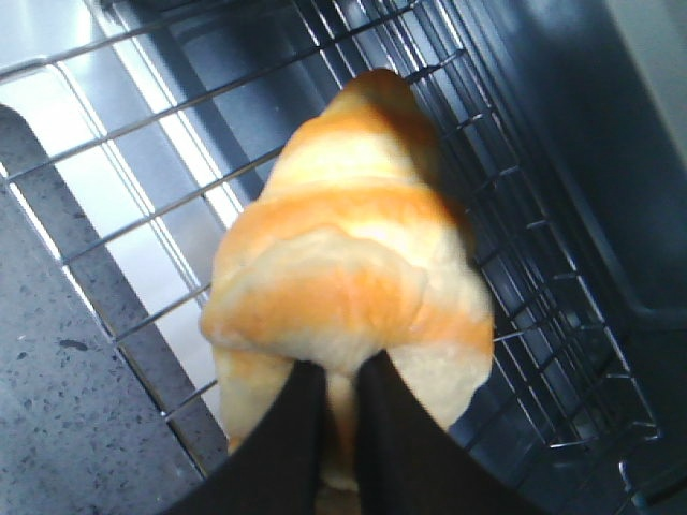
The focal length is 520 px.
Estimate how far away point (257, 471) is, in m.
0.070
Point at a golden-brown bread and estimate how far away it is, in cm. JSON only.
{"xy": [341, 267], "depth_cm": 10.6}
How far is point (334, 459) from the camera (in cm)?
10.4
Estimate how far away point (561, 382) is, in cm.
27.9
